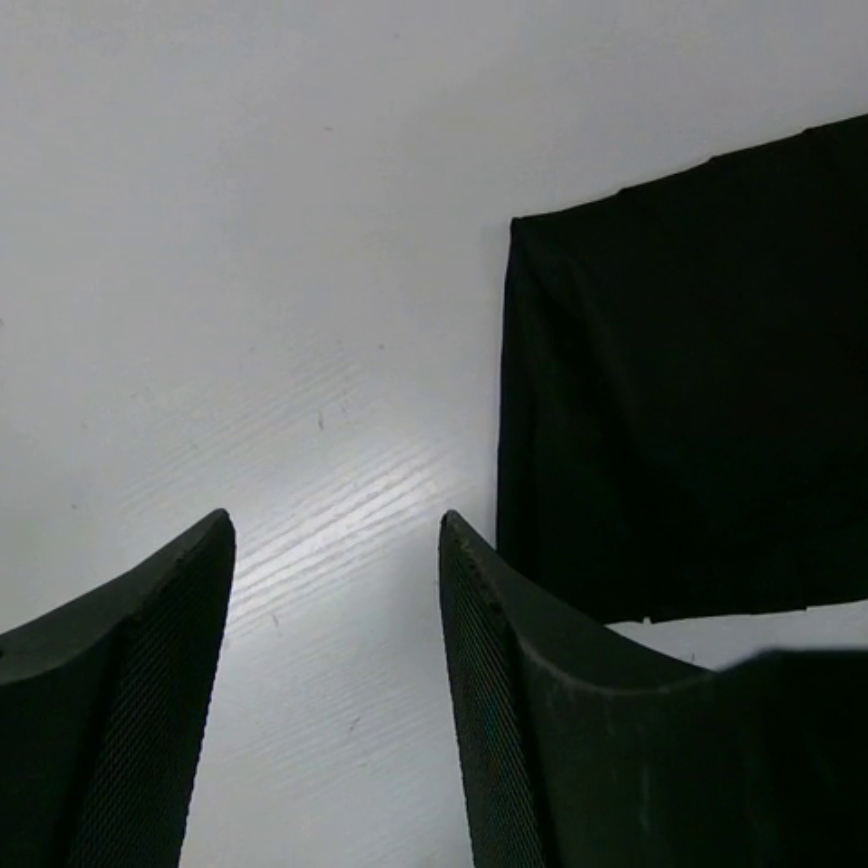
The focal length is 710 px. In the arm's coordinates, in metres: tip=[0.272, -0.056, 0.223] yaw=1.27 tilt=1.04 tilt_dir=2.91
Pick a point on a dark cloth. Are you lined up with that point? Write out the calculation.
Dark cloth: at (718, 366)
Spot straight below the gripper: (400, 536)
Offset right in the picture ≈ 0.153 m
Offset up in the picture ≈ 0.081 m
Picture right, in the arm's axes = (cos(yaw), sin(yaw)) = (cos(1.27), sin(1.27)) = (0.296, 0.955)
Picture up, in the arm's axes = (-sin(yaw), cos(yaw)) = (-0.955, 0.296)
Move = offset right · picture right + offset up · picture up = 0.153 · (0.296, 0.955) + 0.081 · (-0.955, 0.296) = (-0.032, 0.170) m
New position = tip + move = (0.272, -0.056) + (-0.032, 0.170) = (0.240, 0.114) m
Length of the move = √((-0.032)² + 0.170²) = 0.173 m
Lined up (within 0.02 m)? 0.173 ≥ 0.02, so no
